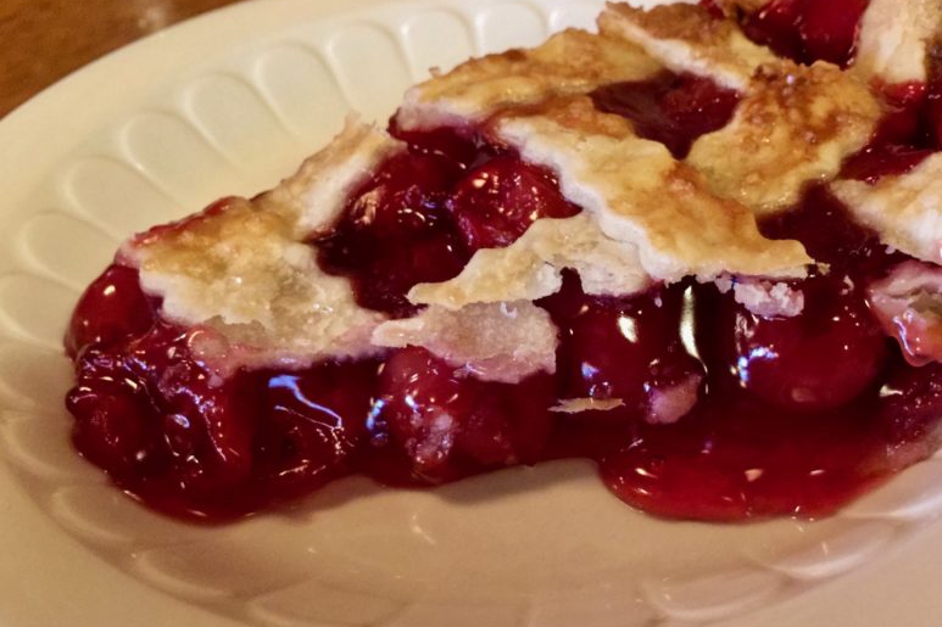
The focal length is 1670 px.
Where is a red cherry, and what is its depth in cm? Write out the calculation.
Pixel: (456, 418)
Endpoints: (375, 406), (548, 431)
Size in pixels = √((548 − 375)² + (431 − 406)²) = 175 px
Real size ≈ 2.0 cm
Distance from the camera = focal length × real size ÷ size in pixels = 1670 × 2.0 ÷ 175 = 19.1 cm
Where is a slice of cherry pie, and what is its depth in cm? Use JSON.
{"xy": [652, 244], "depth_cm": 18.1}
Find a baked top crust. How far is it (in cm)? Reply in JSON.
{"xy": [743, 169], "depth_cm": 19.4}
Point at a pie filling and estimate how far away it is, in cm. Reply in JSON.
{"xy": [620, 360], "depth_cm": 18.8}
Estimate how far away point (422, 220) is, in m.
0.20
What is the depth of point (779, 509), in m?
0.18
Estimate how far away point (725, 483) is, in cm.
18.8
